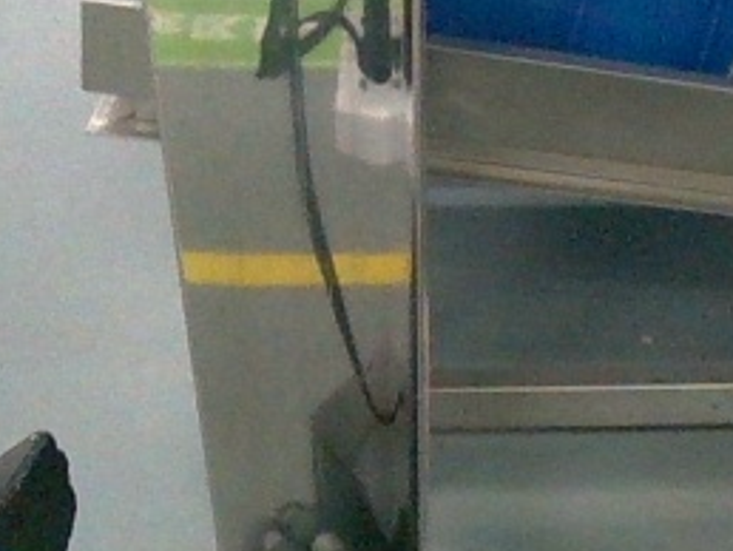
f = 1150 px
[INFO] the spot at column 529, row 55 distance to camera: 0.812 meters
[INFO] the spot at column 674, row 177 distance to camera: 0.858 meters
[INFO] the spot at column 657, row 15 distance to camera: 0.837 meters
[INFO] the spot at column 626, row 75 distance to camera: 0.808 meters
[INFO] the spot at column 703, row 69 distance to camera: 0.861 meters
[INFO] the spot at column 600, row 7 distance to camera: 0.834 meters
